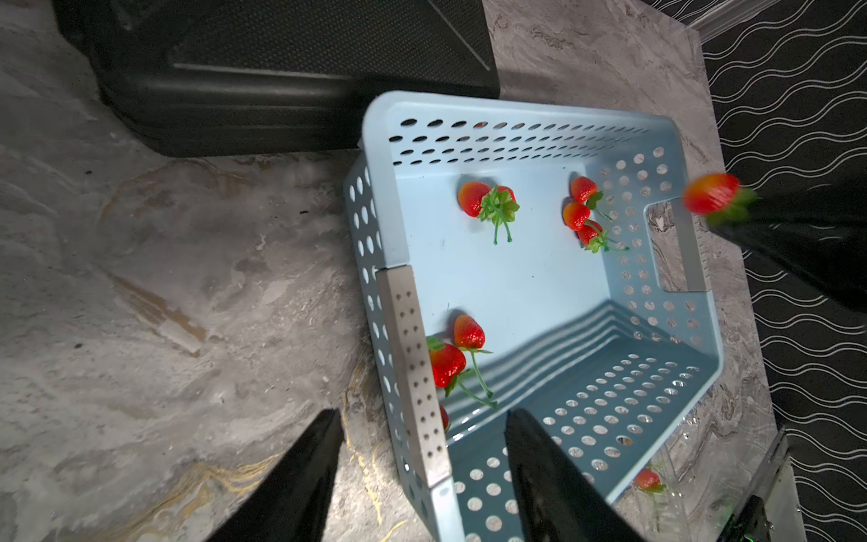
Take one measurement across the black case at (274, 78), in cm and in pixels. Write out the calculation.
True size ≈ 17.7 cm
Endpoints: (96, 78), (497, 78)
Size in the image = 497 - 96 = 401 px
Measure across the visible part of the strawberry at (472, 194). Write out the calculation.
True size ≈ 2.4 cm
Endpoints: (464, 211), (479, 181)
Size in the image = √((479 - 464)² + (211 - 181)²) = 34 px
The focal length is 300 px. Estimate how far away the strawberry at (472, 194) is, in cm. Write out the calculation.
Depth = focal length × true size / size in the image = 300 × 2.4 / 34 = 21.2 cm
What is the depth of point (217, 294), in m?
0.155
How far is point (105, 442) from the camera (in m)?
0.130
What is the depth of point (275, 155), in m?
0.175
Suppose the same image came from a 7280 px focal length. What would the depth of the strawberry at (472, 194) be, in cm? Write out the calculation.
Depth = focal length × true size / size in the image = 7280 × 2.4 / 34 = 513.9 cm
